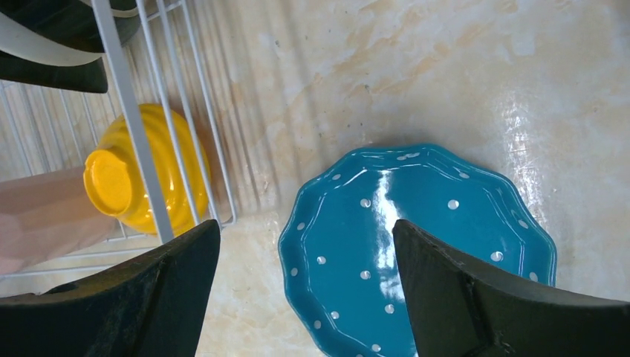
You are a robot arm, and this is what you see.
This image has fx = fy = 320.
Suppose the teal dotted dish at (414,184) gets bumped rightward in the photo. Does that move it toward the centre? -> no
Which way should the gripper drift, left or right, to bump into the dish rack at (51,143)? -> left
